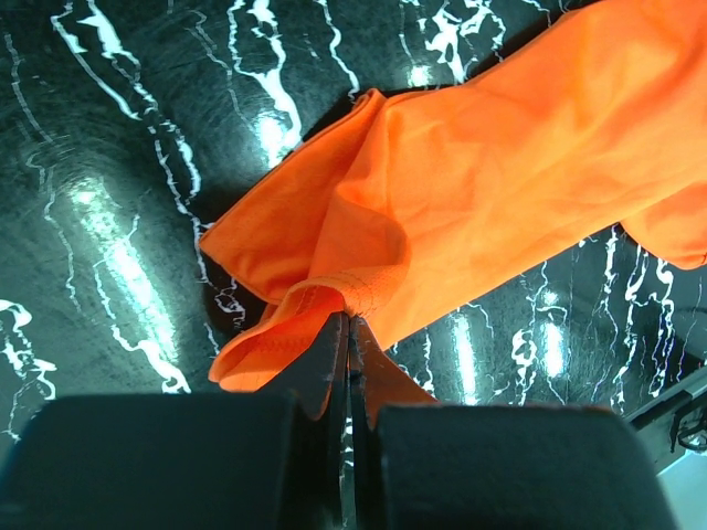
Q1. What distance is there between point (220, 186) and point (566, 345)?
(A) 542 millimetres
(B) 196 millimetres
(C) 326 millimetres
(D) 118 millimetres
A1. (C) 326 millimetres

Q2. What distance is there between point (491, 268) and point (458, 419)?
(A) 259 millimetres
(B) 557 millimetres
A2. (A) 259 millimetres

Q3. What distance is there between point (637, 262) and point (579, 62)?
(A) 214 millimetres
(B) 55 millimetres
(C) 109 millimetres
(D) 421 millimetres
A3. (A) 214 millimetres

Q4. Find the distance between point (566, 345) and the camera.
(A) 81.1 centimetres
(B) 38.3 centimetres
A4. (B) 38.3 centimetres

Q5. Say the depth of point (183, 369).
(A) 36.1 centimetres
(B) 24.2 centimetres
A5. (B) 24.2 centimetres

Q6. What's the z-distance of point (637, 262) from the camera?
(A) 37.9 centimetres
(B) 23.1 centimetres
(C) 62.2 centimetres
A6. (A) 37.9 centimetres

